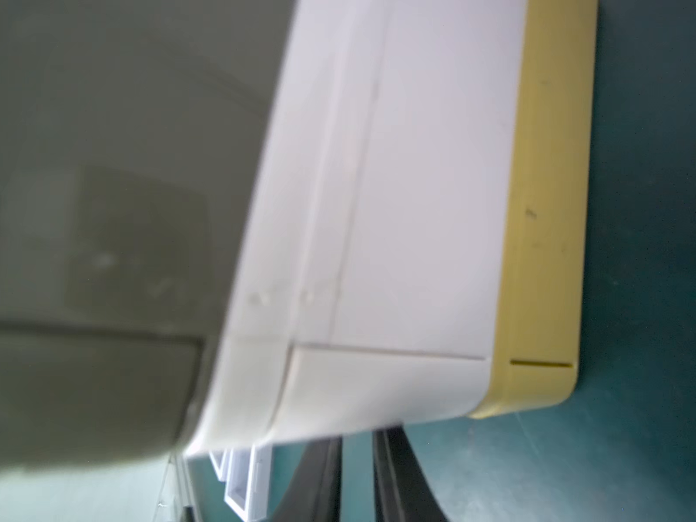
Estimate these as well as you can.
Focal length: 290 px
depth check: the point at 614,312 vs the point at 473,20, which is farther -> point at 614,312
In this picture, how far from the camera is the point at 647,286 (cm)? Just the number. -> 11
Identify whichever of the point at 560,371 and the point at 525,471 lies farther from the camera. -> point at 525,471
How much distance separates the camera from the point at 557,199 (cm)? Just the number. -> 11
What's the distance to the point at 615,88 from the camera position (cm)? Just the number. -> 13
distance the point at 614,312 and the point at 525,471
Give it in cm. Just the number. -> 8
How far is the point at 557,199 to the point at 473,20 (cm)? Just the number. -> 7
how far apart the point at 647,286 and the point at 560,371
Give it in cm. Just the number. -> 5
